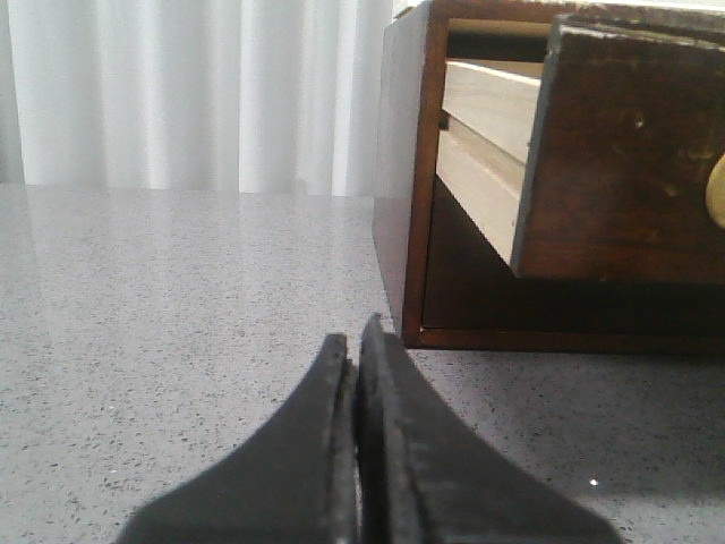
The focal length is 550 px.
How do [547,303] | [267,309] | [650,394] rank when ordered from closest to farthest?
1. [650,394]
2. [547,303]
3. [267,309]

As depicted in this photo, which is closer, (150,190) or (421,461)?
(421,461)

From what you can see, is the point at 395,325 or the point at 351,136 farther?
the point at 351,136

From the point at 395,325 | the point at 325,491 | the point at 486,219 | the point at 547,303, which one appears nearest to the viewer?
the point at 325,491

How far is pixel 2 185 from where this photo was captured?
0.746 m

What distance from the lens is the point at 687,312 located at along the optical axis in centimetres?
35.8

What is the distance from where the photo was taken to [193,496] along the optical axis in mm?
61

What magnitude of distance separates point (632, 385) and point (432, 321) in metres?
0.121

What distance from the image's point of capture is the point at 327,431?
0.262 feet

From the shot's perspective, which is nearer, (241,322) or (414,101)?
(414,101)

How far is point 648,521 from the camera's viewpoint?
22.8 cm

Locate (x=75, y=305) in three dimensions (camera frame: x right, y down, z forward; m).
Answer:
(-0.204, 0.042, 0.397)

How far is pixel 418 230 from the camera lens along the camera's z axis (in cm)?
33.2

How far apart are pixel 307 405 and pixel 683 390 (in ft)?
1.023

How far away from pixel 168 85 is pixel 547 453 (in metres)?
0.638

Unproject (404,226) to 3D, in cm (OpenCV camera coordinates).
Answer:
(2.6, -1.3, 35.0)

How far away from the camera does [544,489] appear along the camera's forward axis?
0.065 meters

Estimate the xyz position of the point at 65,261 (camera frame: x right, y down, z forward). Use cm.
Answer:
(-25.6, 1.2, 48.1)

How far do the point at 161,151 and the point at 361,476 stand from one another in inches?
28.12

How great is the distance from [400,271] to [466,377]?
3.17 inches

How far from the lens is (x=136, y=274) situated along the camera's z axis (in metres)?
0.460

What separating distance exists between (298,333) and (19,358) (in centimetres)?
16.3

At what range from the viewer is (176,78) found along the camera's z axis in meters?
0.712
